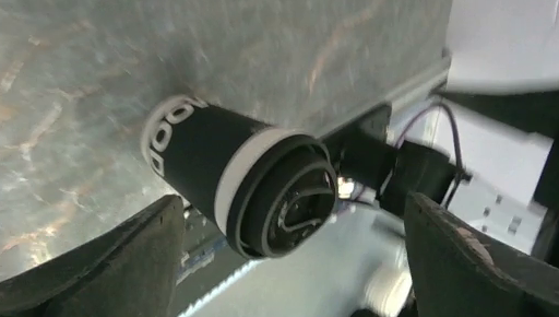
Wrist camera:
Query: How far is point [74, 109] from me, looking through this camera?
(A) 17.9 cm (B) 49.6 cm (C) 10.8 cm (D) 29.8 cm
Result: (D) 29.8 cm
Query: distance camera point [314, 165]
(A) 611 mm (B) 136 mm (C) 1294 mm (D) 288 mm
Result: (D) 288 mm
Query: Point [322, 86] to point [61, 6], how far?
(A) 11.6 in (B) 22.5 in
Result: (A) 11.6 in
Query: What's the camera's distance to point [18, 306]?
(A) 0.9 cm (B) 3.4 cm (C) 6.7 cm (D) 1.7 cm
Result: (C) 6.7 cm
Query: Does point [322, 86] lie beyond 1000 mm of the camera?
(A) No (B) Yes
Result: (A) No
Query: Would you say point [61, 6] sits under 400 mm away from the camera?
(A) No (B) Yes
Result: (B) Yes
